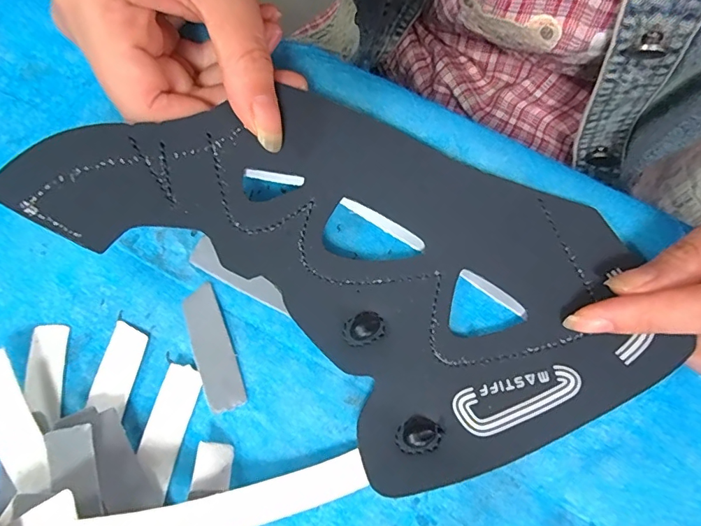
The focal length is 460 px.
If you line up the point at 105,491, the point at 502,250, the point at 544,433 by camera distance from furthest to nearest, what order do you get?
the point at 502,250 > the point at 544,433 > the point at 105,491

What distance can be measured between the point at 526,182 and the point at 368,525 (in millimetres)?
147

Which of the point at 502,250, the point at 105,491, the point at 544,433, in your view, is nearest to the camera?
the point at 105,491

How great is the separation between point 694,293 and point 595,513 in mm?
83

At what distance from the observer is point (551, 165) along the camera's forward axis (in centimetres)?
19.9

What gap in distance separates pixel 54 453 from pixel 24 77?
0.542 ft

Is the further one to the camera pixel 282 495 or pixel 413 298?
pixel 413 298

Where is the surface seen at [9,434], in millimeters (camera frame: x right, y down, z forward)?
(-111, 56, 148)

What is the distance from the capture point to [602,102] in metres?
0.23

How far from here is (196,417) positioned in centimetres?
16.4

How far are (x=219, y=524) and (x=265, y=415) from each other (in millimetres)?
36

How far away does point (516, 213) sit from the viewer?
0.629 ft

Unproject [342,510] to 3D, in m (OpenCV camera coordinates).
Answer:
(-0.003, 0.085, 0.158)

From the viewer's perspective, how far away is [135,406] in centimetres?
16.4

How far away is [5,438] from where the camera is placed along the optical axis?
5.81 inches

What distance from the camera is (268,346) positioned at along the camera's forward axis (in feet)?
0.57

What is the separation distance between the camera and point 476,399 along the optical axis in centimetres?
16.9

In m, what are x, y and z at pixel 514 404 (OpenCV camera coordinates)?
(0.060, 0.052, 0.169)

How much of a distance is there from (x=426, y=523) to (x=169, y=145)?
0.522 feet

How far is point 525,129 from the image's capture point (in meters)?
0.30

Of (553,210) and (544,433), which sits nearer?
(544,433)

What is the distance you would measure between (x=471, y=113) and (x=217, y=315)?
0.22 metres
